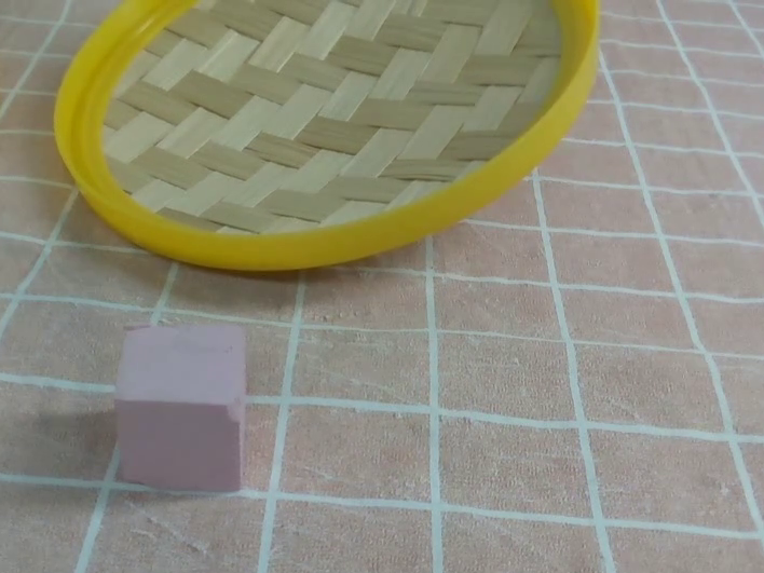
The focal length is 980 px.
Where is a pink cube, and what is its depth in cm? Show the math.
Pixel: (181, 370)
Edges: (180, 326), (180, 489)
Size in the image = 489 − 326 = 163 px
True size ≈ 4.7 cm
Distance = focal length × true size / size in the image = 980 × 4.7 / 163 = 28.3 cm
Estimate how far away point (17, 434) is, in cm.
29.8
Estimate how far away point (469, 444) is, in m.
0.307
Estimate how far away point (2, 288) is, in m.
0.350
